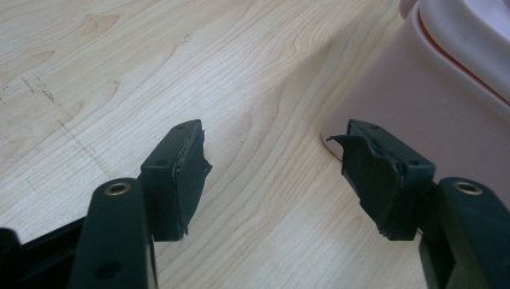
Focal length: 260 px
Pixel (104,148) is 0 mm above the table.
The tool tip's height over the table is 109 mm.
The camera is 204 mm above the table.
